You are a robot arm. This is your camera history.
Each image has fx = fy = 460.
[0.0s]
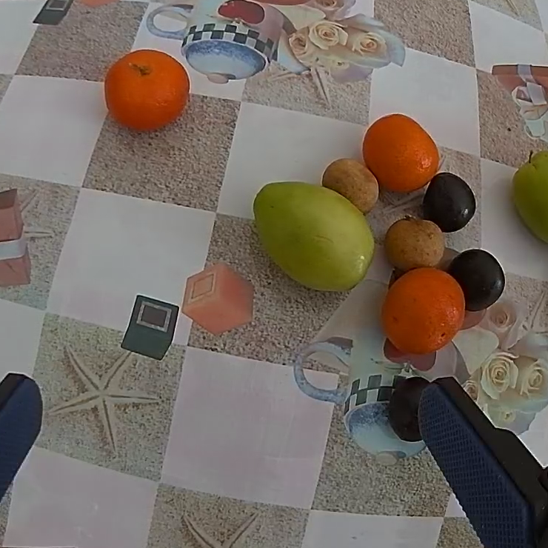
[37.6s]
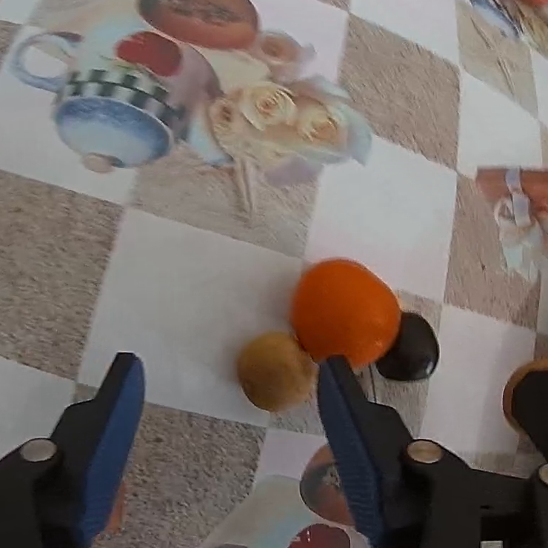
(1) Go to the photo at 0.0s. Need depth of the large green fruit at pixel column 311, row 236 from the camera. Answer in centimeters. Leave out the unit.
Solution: 16.6
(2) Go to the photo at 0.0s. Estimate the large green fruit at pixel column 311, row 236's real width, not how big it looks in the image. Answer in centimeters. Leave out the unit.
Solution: 5.2
